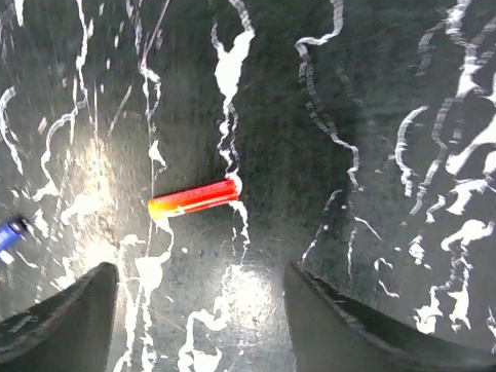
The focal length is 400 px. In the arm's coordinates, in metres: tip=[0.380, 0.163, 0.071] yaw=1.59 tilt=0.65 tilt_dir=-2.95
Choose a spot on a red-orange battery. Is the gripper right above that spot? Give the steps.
Red-orange battery: pixel (219, 193)
Going straight down, the gripper lands at: (217, 234)
Offset right in the image: about 0.001 m
Offset up in the image: about 0.023 m
Image right, in the arm's axes = (cos(yaw), sin(yaw)) = (cos(1.59), sin(1.59)) = (-0.019, 1.000)
Image up, in the arm's axes = (-sin(yaw), cos(yaw)) = (-1.000, -0.019)
Move = offset right * image right + offset up * image up = 0.001 * (-0.019, 1.000) + 0.023 * (-1.000, -0.019) = (-0.023, 0.001) m
New position = tip + move = (0.380, 0.163) + (-0.023, 0.001) = (0.357, 0.164) m
Length of the move = sqrt((-0.023)^2 + 0.001^2) = 0.023 m
Lined up (within 0.02 m)? 0.023 >= 0.02, so no
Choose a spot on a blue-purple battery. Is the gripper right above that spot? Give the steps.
Blue-purple battery: pixel (13, 227)
Going straight down, the gripper lands at: (217, 234)
Offset right in the image: about -0.103 m
Offset up in the image: about 0.004 m
Image right, in the arm's axes = (cos(yaw), sin(yaw)) = (cos(1.59), sin(1.59)) = (-0.019, 1.000)
Image up, in the arm's axes = (-sin(yaw), cos(yaw)) = (-1.000, -0.019)
Move = offset right * image right + offset up * image up = -0.103 * (-0.019, 1.000) + 0.004 * (-1.000, -0.019) = (-0.002, -0.103) m
New position = tip + move = (0.380, 0.163) + (-0.002, -0.103) = (0.378, 0.060) m
Length of the move = sqrt((-0.002)^2 + (-0.103)^2) = 0.103 m
Lined up (within 0.02 m)? 0.103 >= 0.02, so no
